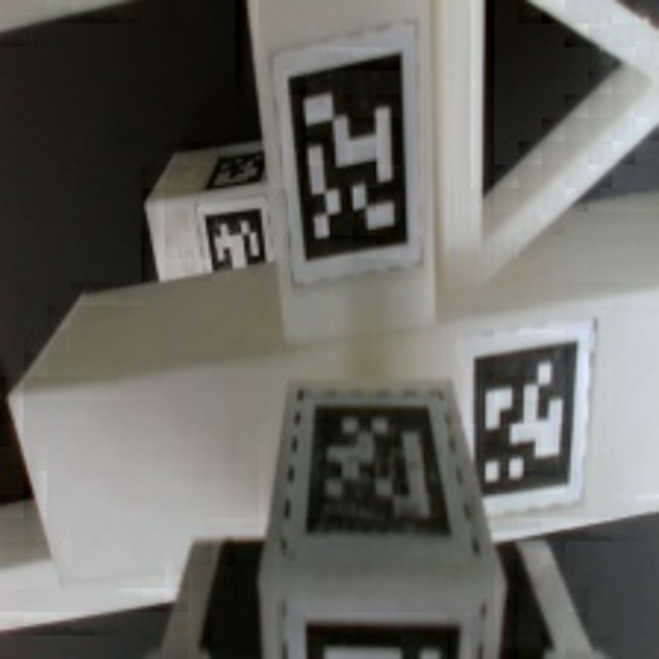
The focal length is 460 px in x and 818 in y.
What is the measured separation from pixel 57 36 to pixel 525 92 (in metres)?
0.18

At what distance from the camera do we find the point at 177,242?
0.555 feet

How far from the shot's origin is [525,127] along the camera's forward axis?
0.18 meters

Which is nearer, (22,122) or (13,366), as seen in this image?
(22,122)

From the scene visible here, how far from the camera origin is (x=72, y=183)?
0.19 metres

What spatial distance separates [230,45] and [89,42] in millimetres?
54

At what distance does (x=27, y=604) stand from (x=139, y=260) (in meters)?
0.09

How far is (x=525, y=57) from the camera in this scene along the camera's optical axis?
0.17 metres

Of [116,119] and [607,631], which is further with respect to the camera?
[607,631]

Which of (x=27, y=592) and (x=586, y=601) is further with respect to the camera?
(x=586, y=601)

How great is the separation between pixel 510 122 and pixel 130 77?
14.5 centimetres

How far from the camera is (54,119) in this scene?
0.18 metres

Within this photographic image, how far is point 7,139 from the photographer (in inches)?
7.34

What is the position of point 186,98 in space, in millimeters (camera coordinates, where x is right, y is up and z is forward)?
(-56, 49, 178)

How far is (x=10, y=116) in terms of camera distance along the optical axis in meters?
0.18

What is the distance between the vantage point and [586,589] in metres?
0.23

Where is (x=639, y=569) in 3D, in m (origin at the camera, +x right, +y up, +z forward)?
(0.143, -0.065, 0.218)

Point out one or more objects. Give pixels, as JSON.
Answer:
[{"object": "upright tagged bar", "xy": [351, 148]}, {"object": "slab", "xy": [207, 369]}]
